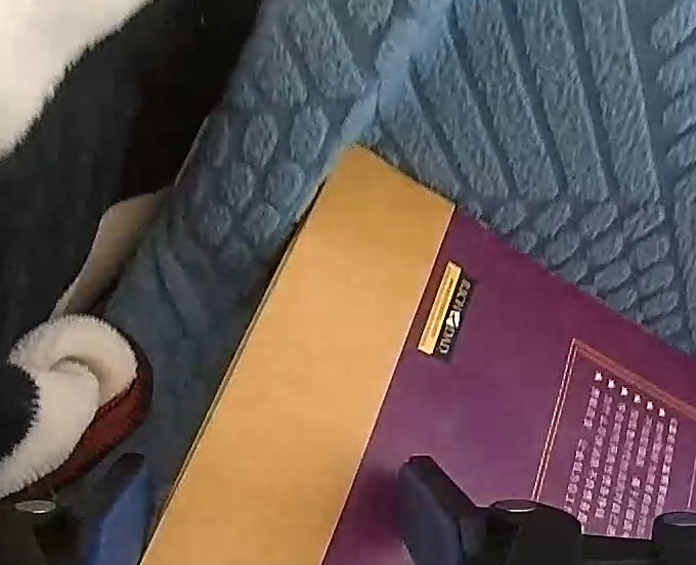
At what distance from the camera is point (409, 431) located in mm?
170

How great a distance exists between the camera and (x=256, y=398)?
159mm

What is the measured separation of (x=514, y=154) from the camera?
0.542ft

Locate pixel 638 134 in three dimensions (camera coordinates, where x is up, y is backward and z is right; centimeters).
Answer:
(3.1, -15.0, 6.1)

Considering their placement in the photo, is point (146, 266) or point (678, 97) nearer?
point (678, 97)

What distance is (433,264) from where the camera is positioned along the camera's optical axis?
184 millimetres

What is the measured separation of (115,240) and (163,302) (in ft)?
0.072

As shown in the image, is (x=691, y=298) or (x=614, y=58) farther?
(x=691, y=298)

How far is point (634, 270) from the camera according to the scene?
0.181 metres

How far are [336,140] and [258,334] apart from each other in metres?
0.045

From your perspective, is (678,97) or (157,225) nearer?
(678,97)

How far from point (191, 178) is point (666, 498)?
15.0cm

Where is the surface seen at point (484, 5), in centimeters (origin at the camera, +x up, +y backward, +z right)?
(5.3, -14.1, 2.7)

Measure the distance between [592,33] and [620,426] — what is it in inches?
4.08

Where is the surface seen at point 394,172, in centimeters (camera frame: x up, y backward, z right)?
(2.7, -18.6, 1.2)

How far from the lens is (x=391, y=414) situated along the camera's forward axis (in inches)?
6.67

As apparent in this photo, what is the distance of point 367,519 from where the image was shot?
160mm

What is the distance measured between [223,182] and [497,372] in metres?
0.079

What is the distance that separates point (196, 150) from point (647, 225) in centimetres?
10.6

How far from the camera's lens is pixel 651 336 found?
202 millimetres

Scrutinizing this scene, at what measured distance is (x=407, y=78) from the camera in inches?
6.21
